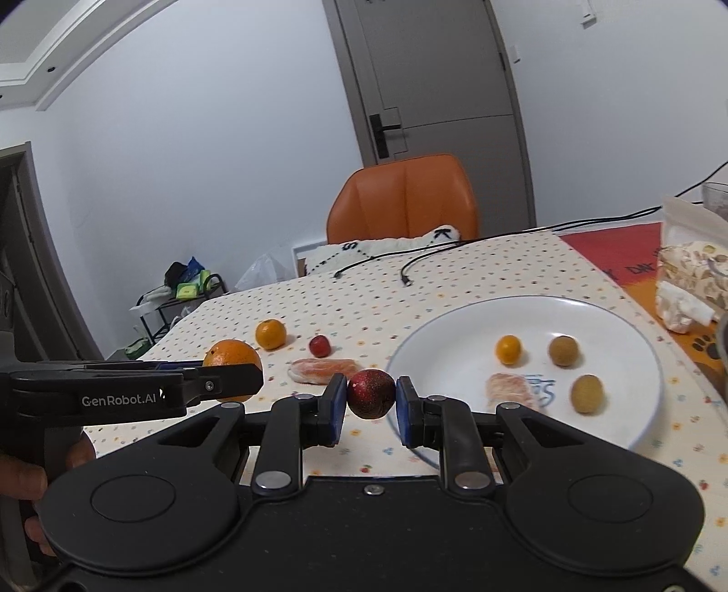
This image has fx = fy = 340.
To fit around the small orange fruit at (x=271, y=331), the fingers should spread 4 cm.
In camera coordinates, the small orange fruit at (x=271, y=331) has a depth of 40 cm.
In this image, the depth of the white plate is roughly 29 cm.
